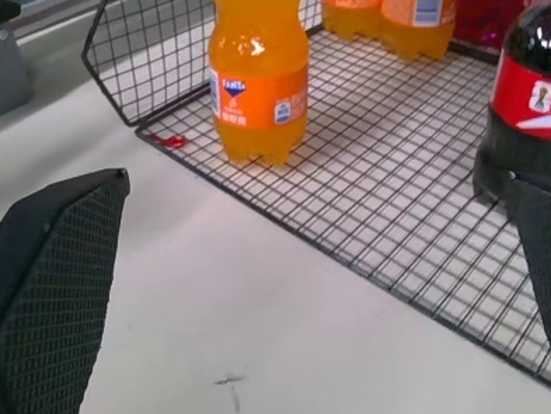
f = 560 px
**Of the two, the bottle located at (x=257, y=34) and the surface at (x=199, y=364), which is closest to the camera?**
surface at (x=199, y=364)

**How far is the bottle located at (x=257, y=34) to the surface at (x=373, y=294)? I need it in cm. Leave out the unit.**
15.4

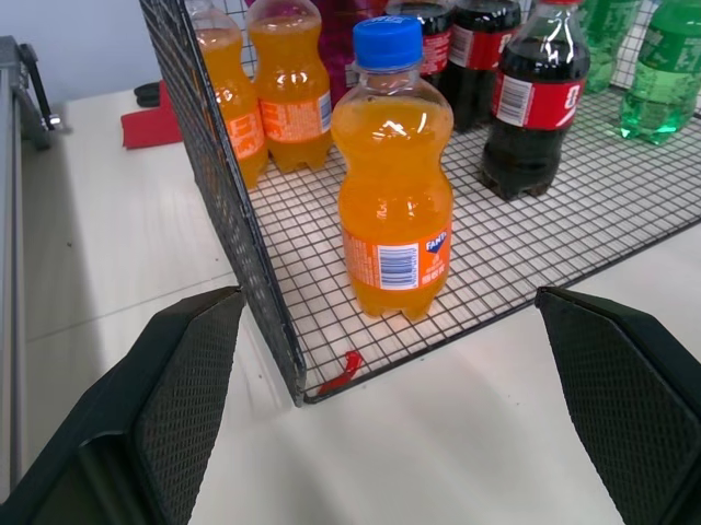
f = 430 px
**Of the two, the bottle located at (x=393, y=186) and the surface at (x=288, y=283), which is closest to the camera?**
bottle located at (x=393, y=186)

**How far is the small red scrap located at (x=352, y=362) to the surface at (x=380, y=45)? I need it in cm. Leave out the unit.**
16.3

